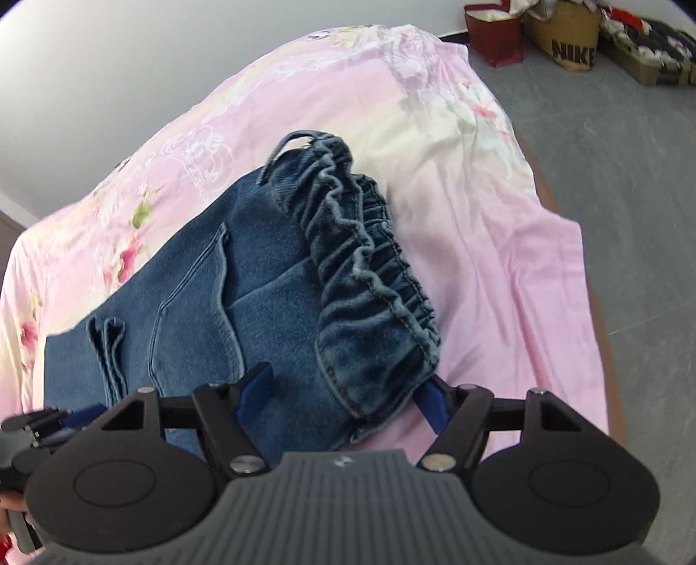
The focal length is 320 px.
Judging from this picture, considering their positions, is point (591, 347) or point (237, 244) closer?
point (591, 347)

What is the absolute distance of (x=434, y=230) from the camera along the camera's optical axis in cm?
18.5

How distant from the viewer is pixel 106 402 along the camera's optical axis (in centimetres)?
28.1

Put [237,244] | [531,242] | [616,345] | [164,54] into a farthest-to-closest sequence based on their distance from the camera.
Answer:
[164,54] > [616,345] > [237,244] > [531,242]

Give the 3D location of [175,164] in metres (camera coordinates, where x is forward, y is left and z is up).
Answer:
(0.416, 0.251, 0.192)

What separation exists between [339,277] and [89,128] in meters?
2.21

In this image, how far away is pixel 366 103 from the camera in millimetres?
260

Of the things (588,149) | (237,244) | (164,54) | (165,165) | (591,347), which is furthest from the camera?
(164,54)

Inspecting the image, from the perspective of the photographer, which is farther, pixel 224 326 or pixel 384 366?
pixel 224 326

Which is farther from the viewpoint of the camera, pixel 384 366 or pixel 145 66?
pixel 145 66

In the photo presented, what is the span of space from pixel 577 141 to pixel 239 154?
1.13 m

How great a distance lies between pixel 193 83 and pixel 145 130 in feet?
1.51

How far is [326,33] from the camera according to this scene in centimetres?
41.8

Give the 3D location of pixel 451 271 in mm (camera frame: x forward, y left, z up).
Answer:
(174, -60, 11)

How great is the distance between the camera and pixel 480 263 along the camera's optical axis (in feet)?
0.58

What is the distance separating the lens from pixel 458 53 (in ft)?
1.11

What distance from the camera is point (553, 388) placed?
0.474 ft

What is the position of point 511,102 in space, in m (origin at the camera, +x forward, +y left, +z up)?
(1.006, -0.671, 0.752)

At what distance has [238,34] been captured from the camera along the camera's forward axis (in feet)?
3.65

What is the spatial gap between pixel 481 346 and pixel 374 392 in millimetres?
69

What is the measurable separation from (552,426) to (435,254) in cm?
12.4

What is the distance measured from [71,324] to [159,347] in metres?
0.36

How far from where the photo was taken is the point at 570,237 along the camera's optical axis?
0.603 ft
